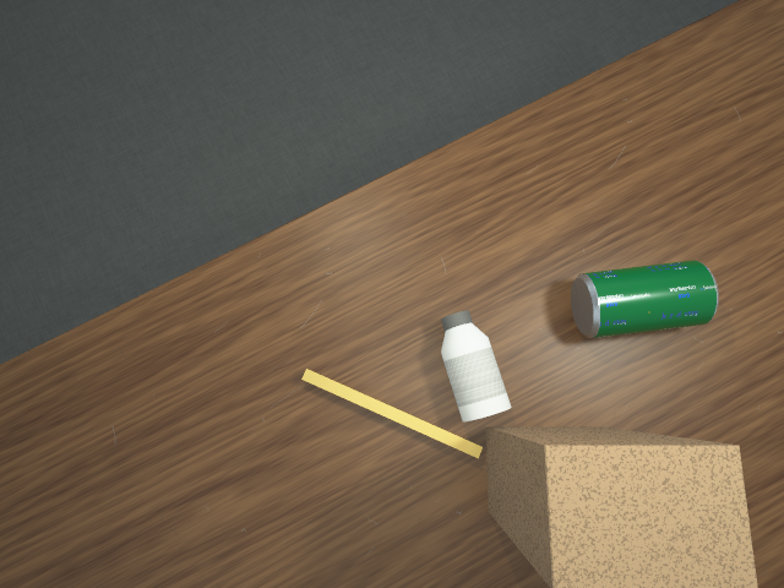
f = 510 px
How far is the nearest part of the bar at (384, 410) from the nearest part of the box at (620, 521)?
6 mm
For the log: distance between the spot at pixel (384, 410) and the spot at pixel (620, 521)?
257 mm
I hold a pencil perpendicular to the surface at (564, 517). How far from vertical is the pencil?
0°
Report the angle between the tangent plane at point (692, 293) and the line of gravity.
82°
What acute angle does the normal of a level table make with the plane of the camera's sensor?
78°
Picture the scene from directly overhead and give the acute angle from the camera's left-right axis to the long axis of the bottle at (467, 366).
74°
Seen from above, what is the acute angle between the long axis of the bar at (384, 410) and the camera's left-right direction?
24°
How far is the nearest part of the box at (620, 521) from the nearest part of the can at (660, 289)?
87 mm
